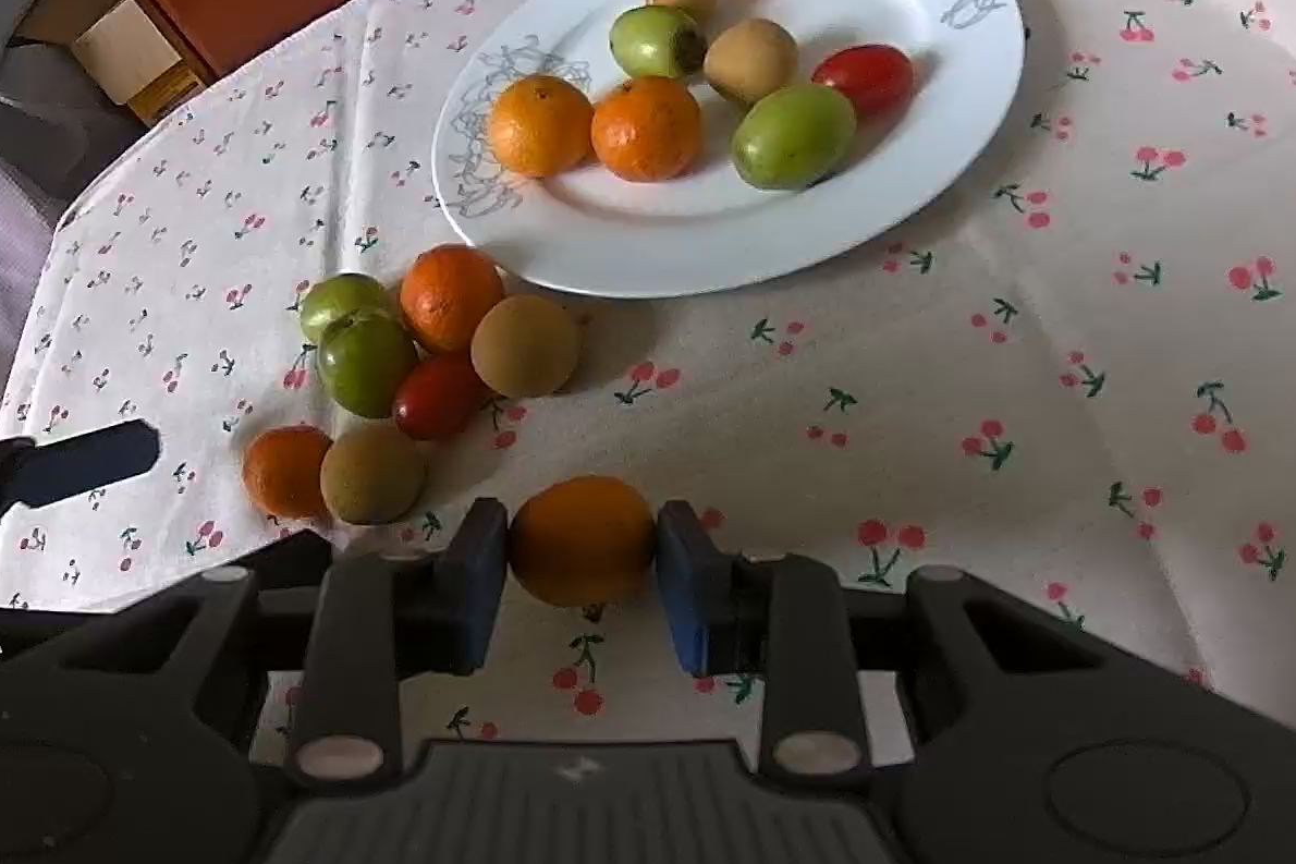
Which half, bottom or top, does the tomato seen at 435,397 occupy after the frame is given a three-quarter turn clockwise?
bottom
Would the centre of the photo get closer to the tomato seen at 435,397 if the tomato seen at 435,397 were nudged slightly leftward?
no
